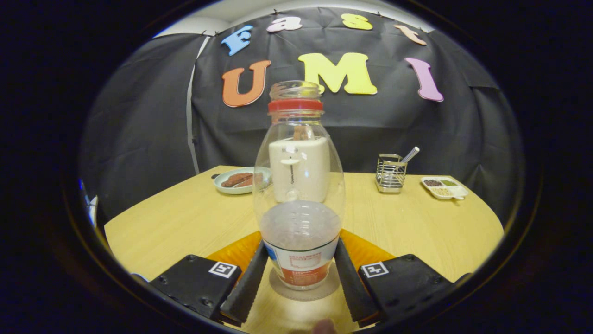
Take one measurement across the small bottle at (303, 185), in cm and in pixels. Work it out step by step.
Actual size ~ 5.9 cm
Opposite edges: (252, 189), (343, 182)
Apparent size = sqrt((343 - 252)**2 + (189 - 182)**2) = 91 px
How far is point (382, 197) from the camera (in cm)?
34.0
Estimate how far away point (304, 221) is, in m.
0.087
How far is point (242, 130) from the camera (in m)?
0.743
